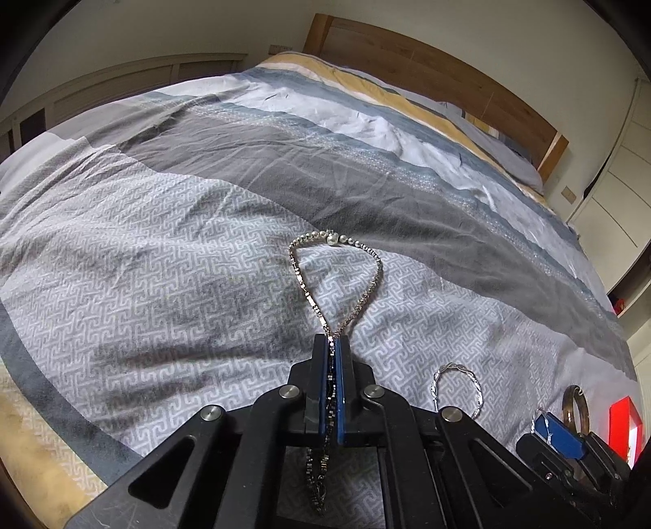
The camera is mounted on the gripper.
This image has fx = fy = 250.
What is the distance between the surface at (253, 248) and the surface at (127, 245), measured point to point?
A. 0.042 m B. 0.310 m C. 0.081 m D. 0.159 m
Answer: C. 0.081 m
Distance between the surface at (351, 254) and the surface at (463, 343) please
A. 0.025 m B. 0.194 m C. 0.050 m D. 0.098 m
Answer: D. 0.098 m
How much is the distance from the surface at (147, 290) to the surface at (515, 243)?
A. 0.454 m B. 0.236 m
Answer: A. 0.454 m
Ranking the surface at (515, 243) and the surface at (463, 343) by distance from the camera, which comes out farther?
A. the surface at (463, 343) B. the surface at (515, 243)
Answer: B. the surface at (515, 243)
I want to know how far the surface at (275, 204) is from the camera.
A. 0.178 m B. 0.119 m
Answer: A. 0.178 m
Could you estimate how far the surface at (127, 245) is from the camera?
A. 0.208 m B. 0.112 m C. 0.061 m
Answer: B. 0.112 m
